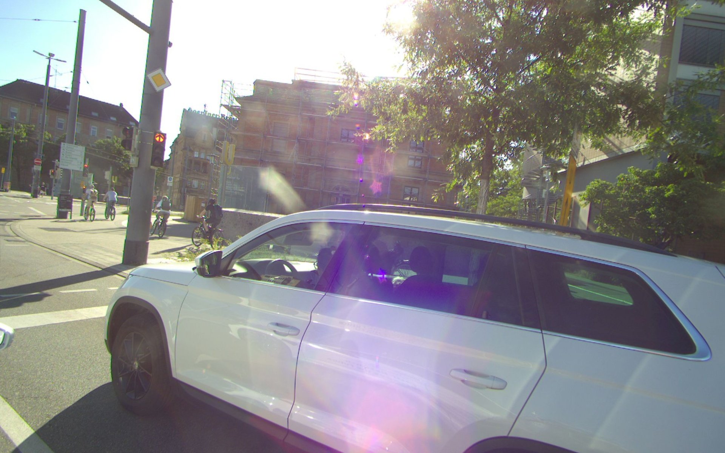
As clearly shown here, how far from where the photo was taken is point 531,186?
101 feet

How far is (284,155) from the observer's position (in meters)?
33.1

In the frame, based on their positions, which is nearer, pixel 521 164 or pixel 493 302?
pixel 493 302

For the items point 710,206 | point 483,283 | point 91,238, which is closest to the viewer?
point 483,283

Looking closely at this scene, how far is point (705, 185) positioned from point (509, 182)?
18428 mm

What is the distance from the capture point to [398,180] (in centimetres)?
3319

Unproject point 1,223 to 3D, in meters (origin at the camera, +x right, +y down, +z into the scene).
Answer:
(-14.40, -0.51, 14.80)

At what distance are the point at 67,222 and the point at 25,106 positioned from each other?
72.1m

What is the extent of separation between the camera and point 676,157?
11.6 feet

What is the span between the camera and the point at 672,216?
55.9 feet

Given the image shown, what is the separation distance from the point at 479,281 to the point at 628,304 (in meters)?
0.61

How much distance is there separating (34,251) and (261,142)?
2536cm

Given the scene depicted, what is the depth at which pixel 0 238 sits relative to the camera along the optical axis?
36.2ft

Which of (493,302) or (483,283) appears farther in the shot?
(493,302)

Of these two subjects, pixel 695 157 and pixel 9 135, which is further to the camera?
pixel 9 135

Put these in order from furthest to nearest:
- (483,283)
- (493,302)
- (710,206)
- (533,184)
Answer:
(533,184) > (710,206) > (493,302) > (483,283)

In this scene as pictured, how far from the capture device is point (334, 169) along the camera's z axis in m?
32.1

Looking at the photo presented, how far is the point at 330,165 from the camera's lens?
32531mm

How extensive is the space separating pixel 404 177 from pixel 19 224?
2476 centimetres

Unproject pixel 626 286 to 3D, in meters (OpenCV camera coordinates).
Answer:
(1.09, 0.20, 1.55)

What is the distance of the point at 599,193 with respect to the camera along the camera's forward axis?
66.5ft

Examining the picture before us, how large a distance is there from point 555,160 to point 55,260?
10565 mm

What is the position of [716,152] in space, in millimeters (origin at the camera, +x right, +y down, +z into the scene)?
(3310, -762, 3499)
